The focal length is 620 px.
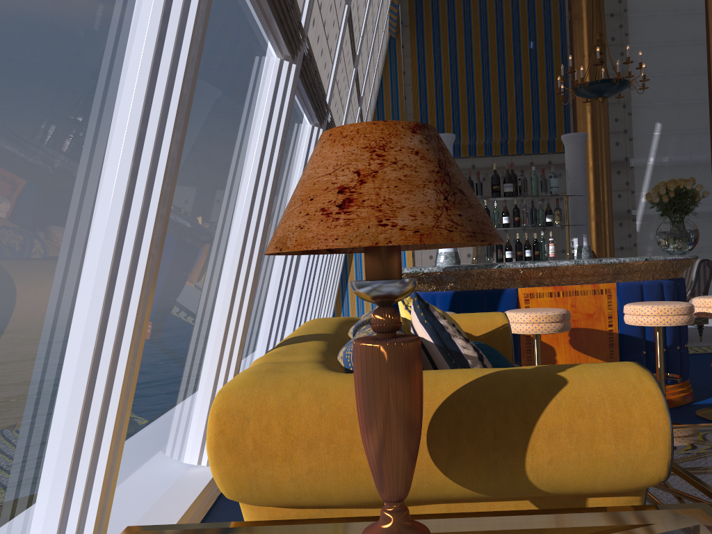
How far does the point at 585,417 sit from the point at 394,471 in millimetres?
440

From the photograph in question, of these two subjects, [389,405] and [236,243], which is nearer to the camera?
[389,405]

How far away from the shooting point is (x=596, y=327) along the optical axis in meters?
4.15

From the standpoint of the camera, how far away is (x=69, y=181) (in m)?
18.7

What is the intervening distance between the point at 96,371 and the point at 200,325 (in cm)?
1890

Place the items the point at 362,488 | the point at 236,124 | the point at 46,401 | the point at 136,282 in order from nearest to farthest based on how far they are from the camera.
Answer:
the point at 362,488, the point at 136,282, the point at 46,401, the point at 236,124

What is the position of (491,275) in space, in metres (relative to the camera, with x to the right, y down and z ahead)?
(0.79, 0.01, 4.02)

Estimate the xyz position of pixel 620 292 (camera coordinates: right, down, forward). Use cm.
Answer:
(170, 13, 418)

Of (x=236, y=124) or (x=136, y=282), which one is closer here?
(x=136, y=282)

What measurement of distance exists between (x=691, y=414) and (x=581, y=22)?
6.64 meters

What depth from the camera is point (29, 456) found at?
18308mm

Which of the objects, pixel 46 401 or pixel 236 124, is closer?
pixel 46 401

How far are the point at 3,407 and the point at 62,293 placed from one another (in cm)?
360

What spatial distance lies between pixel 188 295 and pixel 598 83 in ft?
50.9

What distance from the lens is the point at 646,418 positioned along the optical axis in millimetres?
1281

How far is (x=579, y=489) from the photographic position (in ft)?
4.33

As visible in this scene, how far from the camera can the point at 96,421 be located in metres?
1.69

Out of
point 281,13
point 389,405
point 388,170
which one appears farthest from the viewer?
point 281,13

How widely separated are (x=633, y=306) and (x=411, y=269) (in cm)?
138

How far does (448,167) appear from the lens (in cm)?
106

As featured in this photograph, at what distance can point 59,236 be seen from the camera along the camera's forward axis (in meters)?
18.4

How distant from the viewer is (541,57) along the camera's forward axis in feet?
34.4

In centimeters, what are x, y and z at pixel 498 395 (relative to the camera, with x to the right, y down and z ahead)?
(28, 26, 132)
